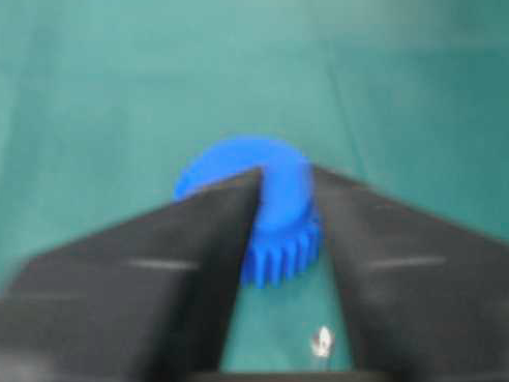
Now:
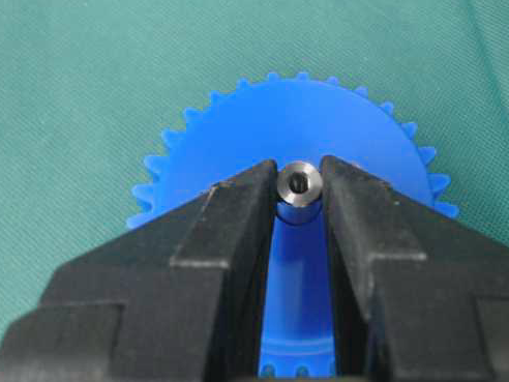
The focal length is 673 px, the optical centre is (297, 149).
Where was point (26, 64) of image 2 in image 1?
[125, 144]
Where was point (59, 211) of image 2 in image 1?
[137, 204]
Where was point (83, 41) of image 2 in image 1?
[154, 136]
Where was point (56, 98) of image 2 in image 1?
[139, 158]
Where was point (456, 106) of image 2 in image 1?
[338, 168]
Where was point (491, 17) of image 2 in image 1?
[359, 132]
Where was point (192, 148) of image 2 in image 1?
[207, 160]
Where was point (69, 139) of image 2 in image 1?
[144, 175]
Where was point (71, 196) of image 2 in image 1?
[144, 198]
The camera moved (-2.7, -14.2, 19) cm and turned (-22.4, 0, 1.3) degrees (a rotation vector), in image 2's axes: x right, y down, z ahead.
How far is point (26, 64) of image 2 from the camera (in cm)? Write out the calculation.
Same point in image 1: (125, 144)
Lens distortion: small
Without the rotation = (125, 144) rotated by (22.4, 0, -1.3) degrees = (107, -130)
Parallax in y = -130 - 64 = -194 px
Pixels from centre = -130 - 149 = -279 px
Depth = (focal length × move down - pixels from centre × move ahead) / parallax = (673 × (-14.2) - (-279) × 19) / (-194) = (-9556.6 - (-5301)) / (-194) = -4255.6 / (-194) = 21.9 cm
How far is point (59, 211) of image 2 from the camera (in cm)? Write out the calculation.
Same point in image 1: (137, 204)
Lens distortion: small
Without the rotation = (137, 204) rotated by (22.4, 0, -1.3) degrees = (128, -62)
Parallax in y = -62 - 211 = -273 px
Pixels from centre = -62 - 149 = -211 px
Depth = (focal length × move down - pixels from centre × move ahead) / parallax = (673 × (-14.2) - (-211) × 19) / (-273) = (-9556.6 - (-4009)) / (-273) = -5547.6 / (-273) = 20.3 cm
